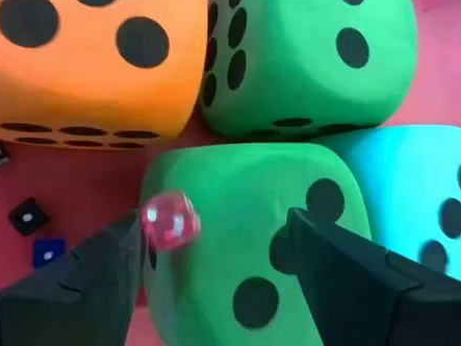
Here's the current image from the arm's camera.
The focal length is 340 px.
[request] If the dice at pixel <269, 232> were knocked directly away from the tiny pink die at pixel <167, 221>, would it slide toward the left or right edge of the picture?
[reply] right
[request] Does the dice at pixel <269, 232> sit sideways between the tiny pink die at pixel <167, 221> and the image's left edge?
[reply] no
